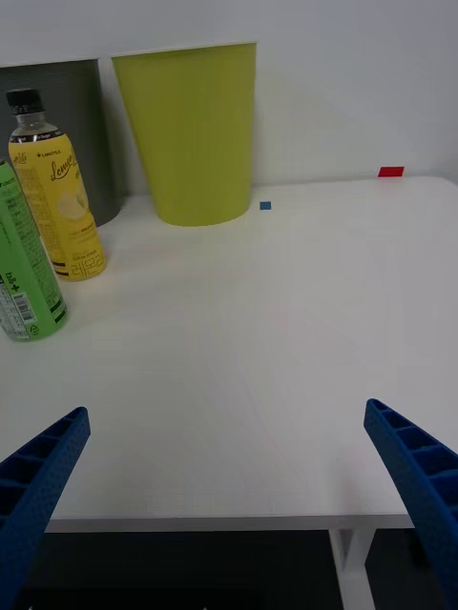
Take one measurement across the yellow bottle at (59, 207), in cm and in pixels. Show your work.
Real size ≈ 20.4 cm
Edges: (20, 89), (83, 278)
Apparent size = √((83 − 20)² + (278 − 89)²) = 199 px
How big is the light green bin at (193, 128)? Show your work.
Real size ≈ 22.4 cm
Edges: (183, 50), (200, 224)
Apparent size = √((200 − 183)² + (224 − 50)²) = 175 px
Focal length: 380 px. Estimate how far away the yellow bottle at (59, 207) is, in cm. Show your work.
Depth = focal length × real size ÷ apparent size = 380 × 20.4 ÷ 199 = 39.0 cm
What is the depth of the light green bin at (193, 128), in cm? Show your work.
Depth = focal length × real size ÷ apparent size = 380 × 22.4 ÷ 175 = 48.6 cm
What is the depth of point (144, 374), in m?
0.32
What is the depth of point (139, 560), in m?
1.00
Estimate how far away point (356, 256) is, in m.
0.46
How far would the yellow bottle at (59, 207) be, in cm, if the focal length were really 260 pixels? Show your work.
Depth = focal length × real size ÷ apparent size = 260 × 20.4 ÷ 199 = 26.7 cm
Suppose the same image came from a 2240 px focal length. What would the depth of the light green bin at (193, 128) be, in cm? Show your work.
Depth = focal length × real size ÷ apparent size = 2240 × 22.4 ÷ 175 = 286.7 cm
